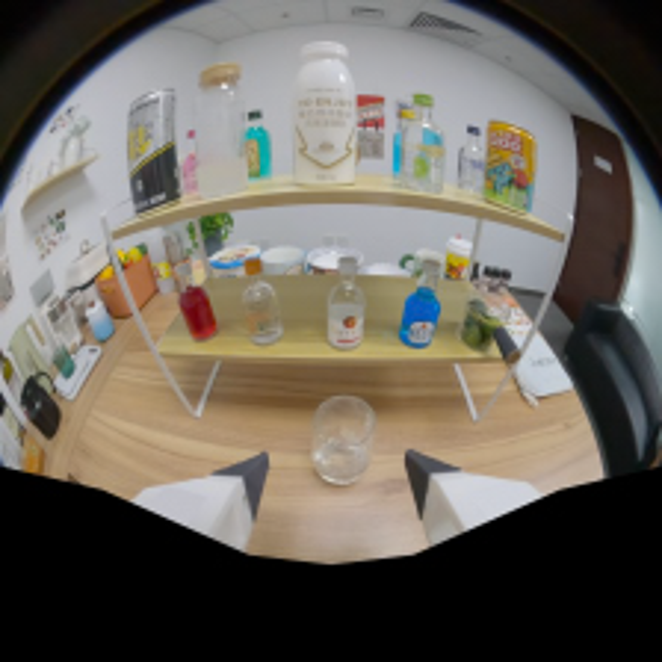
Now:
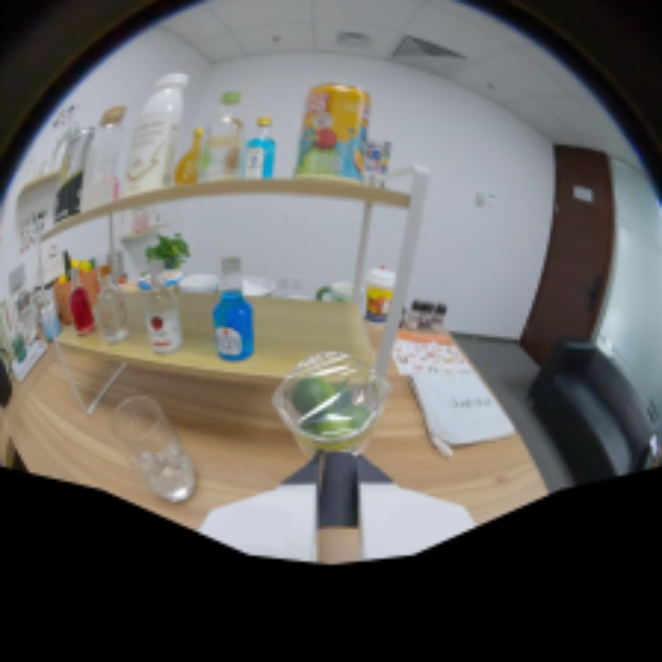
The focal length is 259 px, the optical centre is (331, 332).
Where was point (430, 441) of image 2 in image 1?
[521, 395]
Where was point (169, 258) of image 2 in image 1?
[214, 231]
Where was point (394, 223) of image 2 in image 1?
hidden
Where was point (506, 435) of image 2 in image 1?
[568, 390]
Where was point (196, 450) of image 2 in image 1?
[346, 429]
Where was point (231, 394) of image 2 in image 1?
[358, 368]
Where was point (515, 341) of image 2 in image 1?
[549, 295]
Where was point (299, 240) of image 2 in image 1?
hidden
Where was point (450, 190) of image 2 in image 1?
[483, 149]
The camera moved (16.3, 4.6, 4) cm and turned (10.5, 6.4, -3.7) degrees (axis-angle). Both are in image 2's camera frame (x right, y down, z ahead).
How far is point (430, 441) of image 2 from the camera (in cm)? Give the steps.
In image 1: (521, 395)
Lens distortion: too large to triangulate
Depth ≈ 36.8 cm
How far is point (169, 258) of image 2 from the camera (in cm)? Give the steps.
In image 1: (214, 231)
Lens distortion: too large to triangulate
Depth ≈ 123.3 cm
